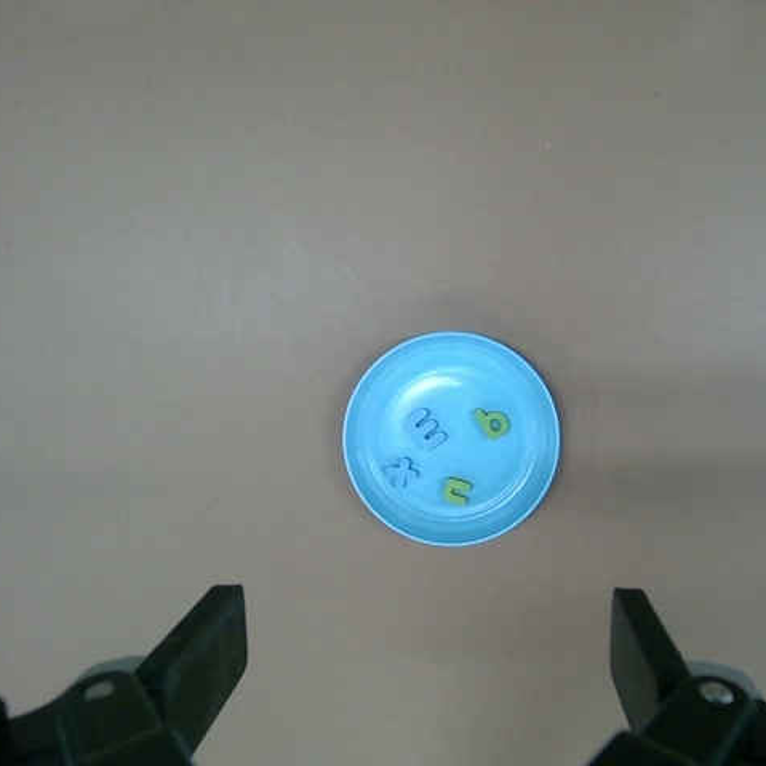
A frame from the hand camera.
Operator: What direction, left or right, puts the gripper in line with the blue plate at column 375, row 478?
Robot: Hmm, left.
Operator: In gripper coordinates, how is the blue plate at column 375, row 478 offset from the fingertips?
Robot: It's 0.078 m to the left, 0.061 m down and 0.423 m forward.
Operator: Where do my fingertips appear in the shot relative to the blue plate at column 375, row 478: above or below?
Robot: The fingertips appear below the blue plate at column 375, row 478 in the shot.
